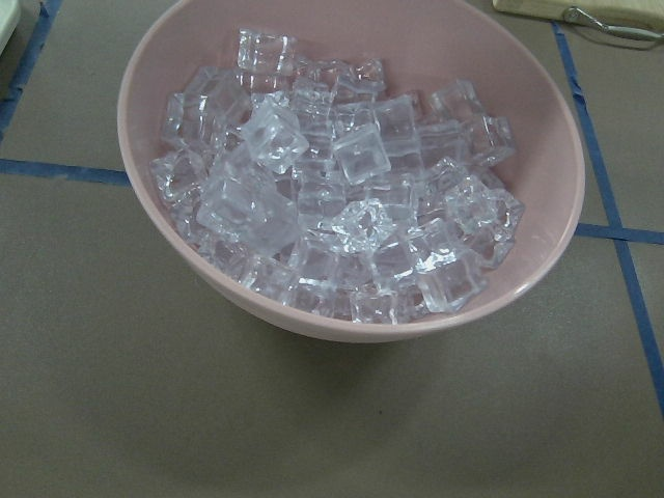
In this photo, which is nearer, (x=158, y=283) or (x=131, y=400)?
(x=131, y=400)

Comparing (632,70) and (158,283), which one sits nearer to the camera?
(158,283)

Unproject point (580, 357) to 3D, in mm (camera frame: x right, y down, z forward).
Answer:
(146, 62, 283)

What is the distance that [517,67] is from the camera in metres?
0.25

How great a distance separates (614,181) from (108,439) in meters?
0.36

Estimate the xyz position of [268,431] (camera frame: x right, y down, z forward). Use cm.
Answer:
(-3.2, 8.8, 23.7)

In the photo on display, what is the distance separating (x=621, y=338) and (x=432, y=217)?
0.16 meters

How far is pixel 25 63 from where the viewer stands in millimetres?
315

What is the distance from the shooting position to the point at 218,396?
241 millimetres

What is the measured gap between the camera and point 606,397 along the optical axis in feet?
0.90

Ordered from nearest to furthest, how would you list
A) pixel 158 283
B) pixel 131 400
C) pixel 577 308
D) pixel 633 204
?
pixel 131 400
pixel 158 283
pixel 577 308
pixel 633 204

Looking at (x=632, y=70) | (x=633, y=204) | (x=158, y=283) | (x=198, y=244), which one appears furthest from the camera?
(x=632, y=70)

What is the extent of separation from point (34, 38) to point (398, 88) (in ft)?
0.81

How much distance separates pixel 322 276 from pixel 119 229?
0.443 ft

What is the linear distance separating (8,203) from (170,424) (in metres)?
0.16

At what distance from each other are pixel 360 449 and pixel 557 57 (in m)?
0.36

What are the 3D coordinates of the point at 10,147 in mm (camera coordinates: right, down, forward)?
(-191, -62, 285)

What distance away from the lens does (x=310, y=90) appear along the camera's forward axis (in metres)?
0.26

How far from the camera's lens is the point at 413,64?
0.29m

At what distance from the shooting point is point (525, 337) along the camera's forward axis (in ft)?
0.93

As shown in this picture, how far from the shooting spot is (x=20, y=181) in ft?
0.91

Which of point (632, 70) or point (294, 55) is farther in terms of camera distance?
point (632, 70)

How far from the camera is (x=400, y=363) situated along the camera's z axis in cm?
26.4
